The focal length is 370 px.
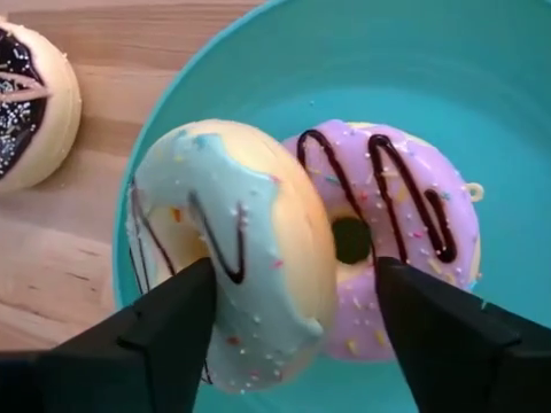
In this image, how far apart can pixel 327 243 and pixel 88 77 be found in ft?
0.522

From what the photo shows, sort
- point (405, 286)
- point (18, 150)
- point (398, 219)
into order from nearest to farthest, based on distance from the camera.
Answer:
point (405, 286) → point (398, 219) → point (18, 150)

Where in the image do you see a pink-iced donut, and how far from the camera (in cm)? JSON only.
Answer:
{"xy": [410, 207], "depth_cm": 10.7}

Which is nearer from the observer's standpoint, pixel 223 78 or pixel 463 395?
pixel 463 395

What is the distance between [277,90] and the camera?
0.147m

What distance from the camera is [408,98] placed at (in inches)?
5.52

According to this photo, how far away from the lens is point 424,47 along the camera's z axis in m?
0.128

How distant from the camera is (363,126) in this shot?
11.4cm

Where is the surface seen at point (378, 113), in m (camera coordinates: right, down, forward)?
(0.039, -0.036, 0.143)

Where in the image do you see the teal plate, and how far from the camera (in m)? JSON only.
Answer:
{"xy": [535, 137], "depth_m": 0.132}

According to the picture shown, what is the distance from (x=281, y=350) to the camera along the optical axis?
93 millimetres

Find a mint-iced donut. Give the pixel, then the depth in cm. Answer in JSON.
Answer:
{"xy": [235, 230], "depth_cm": 9.2}

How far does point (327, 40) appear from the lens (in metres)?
0.137

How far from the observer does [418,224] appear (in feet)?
0.352

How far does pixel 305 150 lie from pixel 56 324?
0.532 ft

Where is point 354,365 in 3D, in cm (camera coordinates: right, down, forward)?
(2.9, 5.9, 13.9)

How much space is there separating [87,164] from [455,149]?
0.551 ft

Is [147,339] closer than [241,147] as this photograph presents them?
Yes

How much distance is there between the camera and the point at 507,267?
134mm

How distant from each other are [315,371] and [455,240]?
0.243ft
